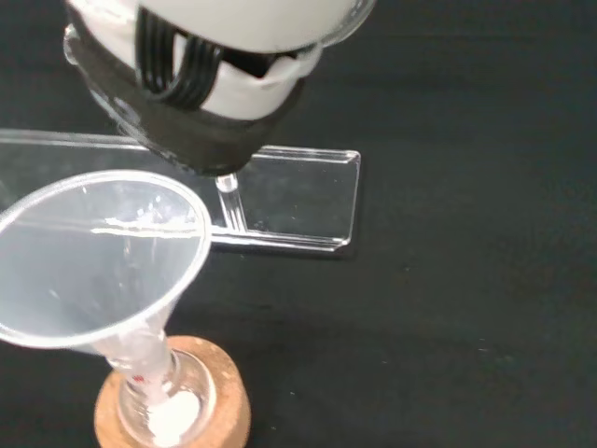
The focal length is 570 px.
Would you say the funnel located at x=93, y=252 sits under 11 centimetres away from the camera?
no

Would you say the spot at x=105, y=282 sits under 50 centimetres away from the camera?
yes

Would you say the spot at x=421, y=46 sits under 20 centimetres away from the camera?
no

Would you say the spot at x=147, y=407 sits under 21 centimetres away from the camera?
no

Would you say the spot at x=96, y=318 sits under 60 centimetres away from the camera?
yes

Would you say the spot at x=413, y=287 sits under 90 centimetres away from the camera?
yes

